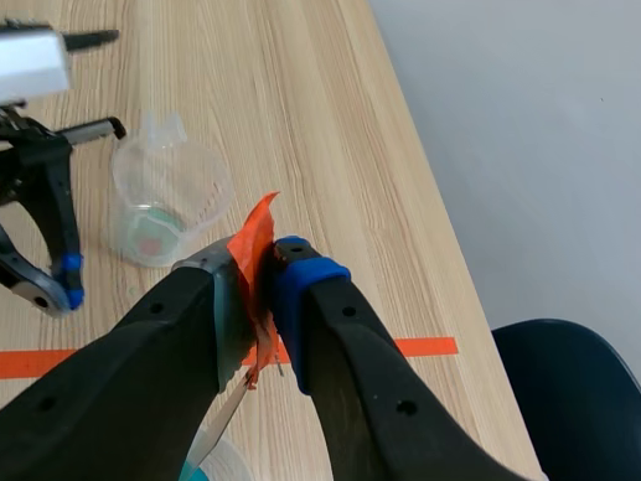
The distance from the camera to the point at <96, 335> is 0.38 m.
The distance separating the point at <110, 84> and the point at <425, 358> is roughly 0.44 m.
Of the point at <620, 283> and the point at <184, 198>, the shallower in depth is the point at <184, 198>.
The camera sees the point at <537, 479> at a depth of 0.50 m.
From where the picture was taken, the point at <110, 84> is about 0.51 m away.
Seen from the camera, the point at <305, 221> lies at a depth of 0.54 m.
